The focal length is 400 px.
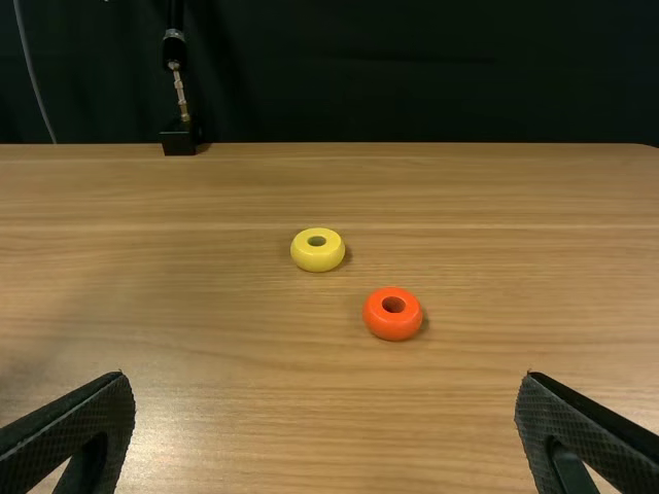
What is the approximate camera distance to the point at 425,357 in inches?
11.03

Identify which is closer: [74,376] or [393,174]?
[74,376]

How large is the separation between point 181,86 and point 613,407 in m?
0.600

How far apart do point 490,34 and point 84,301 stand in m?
0.650

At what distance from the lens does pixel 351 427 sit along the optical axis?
0.239 metres

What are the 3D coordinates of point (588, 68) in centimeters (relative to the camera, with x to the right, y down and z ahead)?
(41.7, -28.4, 62.0)

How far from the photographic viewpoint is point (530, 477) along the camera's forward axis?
214 mm

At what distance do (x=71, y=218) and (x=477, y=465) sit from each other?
45.2cm

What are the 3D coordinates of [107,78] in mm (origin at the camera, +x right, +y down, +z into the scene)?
(-370, -293, 679)

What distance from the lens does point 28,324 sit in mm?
311

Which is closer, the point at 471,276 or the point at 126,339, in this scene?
the point at 126,339

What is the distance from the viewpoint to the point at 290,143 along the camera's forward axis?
601 mm

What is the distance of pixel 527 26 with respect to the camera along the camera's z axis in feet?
1.955

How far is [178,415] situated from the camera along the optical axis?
9.71 inches

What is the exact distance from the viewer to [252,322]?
1.016ft

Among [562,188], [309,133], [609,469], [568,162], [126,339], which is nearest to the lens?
[609,469]

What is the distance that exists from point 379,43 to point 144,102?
16.28 inches

